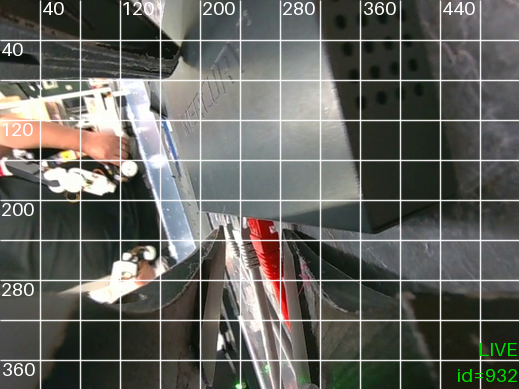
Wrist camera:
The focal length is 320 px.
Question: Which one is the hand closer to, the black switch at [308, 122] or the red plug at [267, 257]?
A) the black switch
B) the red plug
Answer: B

